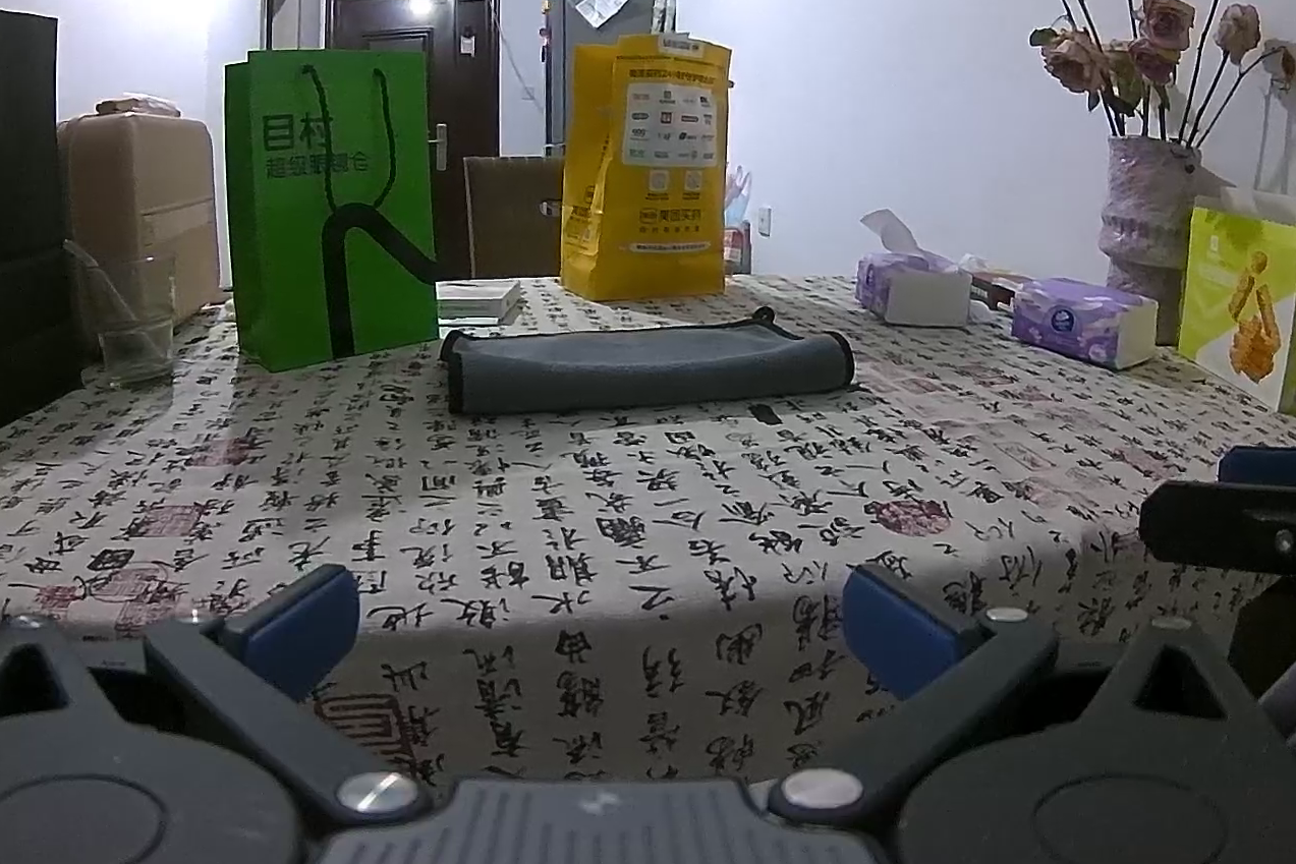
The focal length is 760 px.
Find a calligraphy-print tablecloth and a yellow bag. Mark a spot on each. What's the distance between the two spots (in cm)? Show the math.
Calligraphy-print tablecloth: at (608, 501), depth ≈ 37.9 cm
Yellow bag: at (645, 170), depth ≈ 82.4 cm
Offset across the image ≈ 30.1 cm
Depth offset = 82.4 - 37.9 = 44.5 cm
Straight-line distance = √(offset across the image² + depth offset²) = √(30.1² + 44.5²) = 53.7 cm
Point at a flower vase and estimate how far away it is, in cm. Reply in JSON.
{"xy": [1147, 226], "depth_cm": 68.4}
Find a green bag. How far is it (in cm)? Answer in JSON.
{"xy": [333, 206], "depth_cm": 60.0}
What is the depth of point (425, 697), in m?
0.272
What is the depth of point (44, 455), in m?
0.408
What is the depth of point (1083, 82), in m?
0.619
